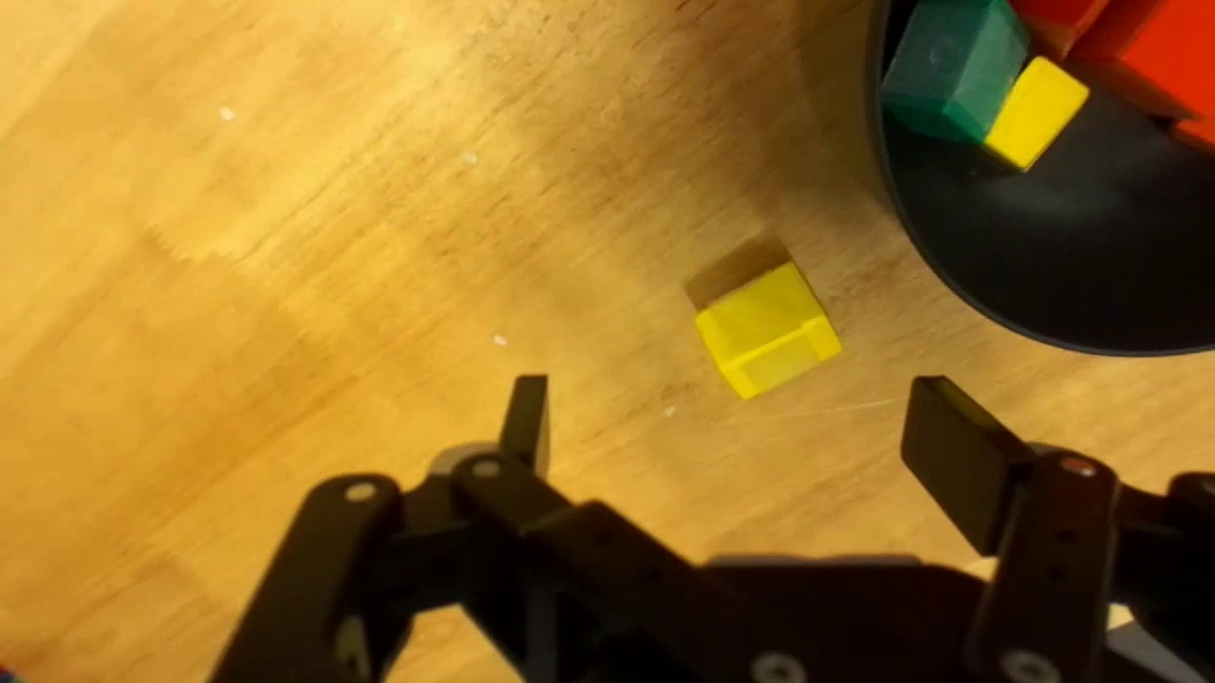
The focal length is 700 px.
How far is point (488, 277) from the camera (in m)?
0.274
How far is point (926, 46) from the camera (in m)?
0.200
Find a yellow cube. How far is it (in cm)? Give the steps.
Position in the image: (1037, 111)
Edges: (1007, 95), (1059, 132)
Size in the image = √((1059 - 1007)² + (132 - 95)²) = 64 px
Physical size ≈ 2.1 cm
Distance from the camera = focal length · physical size / size in the image = 700 · 2.1 / 64 = 23.0 cm
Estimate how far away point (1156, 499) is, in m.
0.118
